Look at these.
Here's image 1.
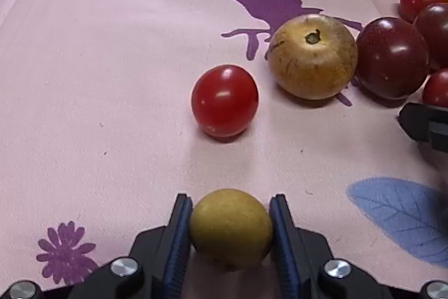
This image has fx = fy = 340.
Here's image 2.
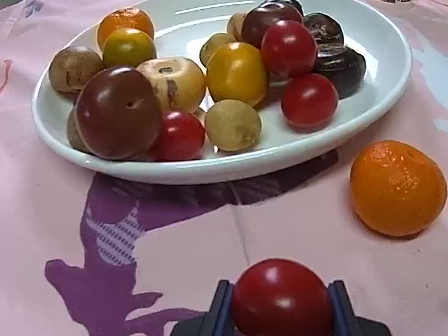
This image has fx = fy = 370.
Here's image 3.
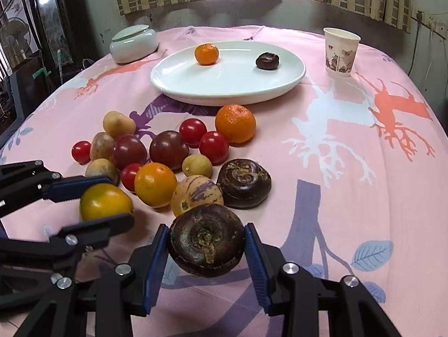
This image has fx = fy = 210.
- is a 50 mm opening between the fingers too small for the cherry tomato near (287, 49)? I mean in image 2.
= No
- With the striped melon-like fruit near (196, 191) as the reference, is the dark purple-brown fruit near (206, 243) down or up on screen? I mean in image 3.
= down
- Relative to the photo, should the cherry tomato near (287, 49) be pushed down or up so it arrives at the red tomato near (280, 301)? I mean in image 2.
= down
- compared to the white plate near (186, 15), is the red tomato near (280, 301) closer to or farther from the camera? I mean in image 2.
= closer
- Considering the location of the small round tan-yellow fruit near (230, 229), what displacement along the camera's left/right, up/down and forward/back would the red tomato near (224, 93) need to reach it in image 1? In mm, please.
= right by 2, down by 43 and back by 31
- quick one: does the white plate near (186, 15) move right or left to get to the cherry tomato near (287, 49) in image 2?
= right
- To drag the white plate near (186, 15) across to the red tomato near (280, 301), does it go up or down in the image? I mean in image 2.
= down
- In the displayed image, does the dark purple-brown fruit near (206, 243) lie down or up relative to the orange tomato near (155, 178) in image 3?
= down
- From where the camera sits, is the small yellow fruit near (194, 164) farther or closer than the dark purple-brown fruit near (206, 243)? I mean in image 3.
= farther
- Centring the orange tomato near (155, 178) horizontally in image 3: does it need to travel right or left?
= right
